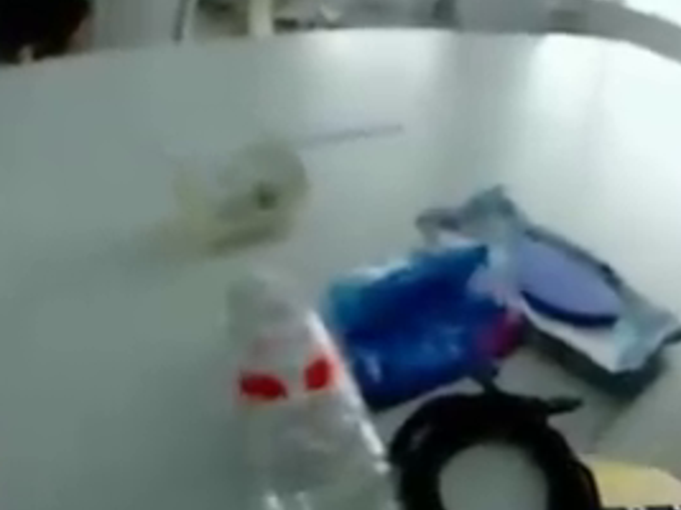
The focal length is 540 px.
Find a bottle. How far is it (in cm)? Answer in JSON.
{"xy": [320, 457], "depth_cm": 20.7}
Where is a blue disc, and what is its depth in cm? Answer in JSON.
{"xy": [562, 284], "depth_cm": 34.4}
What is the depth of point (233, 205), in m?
0.399
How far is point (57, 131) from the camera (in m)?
0.624
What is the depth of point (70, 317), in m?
0.333
